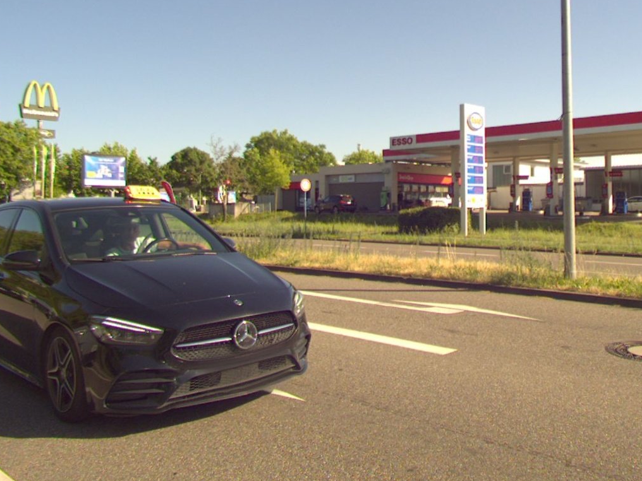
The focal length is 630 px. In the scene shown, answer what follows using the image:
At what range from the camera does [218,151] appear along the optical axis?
47408mm

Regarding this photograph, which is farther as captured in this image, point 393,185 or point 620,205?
point 393,185

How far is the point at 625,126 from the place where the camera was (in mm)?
32363

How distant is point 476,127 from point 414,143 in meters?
13.0

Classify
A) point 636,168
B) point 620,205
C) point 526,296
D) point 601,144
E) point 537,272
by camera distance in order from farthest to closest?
point 636,168 → point 620,205 → point 601,144 → point 537,272 → point 526,296

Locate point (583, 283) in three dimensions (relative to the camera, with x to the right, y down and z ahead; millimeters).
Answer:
(3865, 624, 8980)

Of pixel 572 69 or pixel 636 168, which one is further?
pixel 636 168

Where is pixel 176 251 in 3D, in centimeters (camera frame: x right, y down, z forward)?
(-142, 10, 654)

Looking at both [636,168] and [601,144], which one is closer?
[601,144]

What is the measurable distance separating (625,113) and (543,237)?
412 inches

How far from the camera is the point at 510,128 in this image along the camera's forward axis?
124 ft

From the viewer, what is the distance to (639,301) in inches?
316

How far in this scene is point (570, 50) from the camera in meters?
9.20

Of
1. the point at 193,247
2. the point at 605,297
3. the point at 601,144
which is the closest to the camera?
the point at 193,247

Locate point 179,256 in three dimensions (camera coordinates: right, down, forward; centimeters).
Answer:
(-114, 12, 536)

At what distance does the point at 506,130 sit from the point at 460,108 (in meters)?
9.02

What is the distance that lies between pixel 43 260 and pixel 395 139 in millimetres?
41148

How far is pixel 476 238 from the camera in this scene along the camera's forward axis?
2952cm

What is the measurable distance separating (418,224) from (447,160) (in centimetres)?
2268

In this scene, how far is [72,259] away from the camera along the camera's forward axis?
4933mm

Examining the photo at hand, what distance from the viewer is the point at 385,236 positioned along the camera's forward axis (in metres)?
33.6

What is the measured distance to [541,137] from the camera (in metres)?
36.1

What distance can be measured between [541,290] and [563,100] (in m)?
2.93
